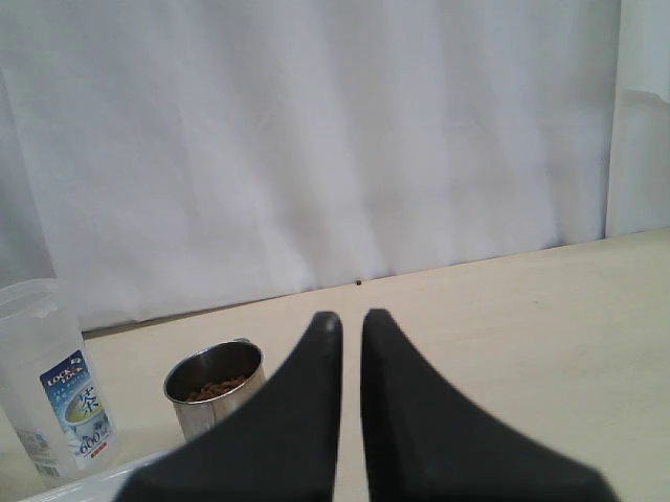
Looking at the spot at pixel x=380, y=436 and the spot at pixel x=261, y=113, the camera sits closer to the spot at pixel x=380, y=436.
In this image, the depth of the spot at pixel x=575, y=161 is roughly 26.4 in.
The distance separating the spot at pixel x=380, y=436 and the spot at pixel x=575, y=161 is roughly 26.4 in.
